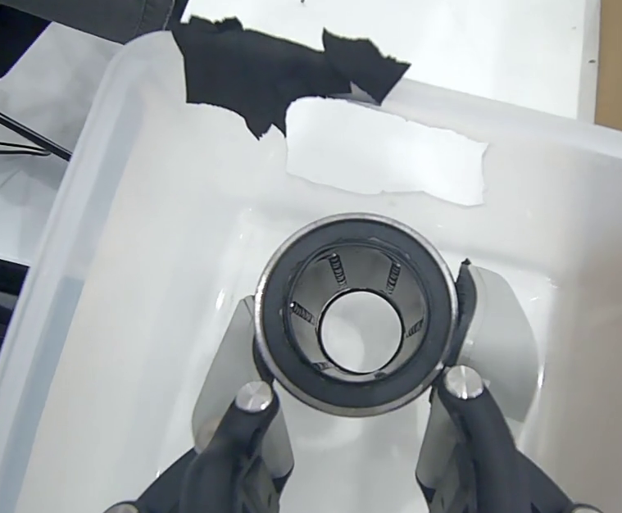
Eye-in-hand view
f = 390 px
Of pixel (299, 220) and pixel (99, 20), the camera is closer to pixel (299, 220).
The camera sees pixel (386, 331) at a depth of 19.0 cm.
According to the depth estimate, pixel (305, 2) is 24.9 cm from the camera.
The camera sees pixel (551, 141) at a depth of 10.6 cm.
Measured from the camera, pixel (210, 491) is 6.8 cm away.
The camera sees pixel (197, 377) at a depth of 19.5 cm.
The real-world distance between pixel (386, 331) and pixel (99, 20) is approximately 35.1 cm.
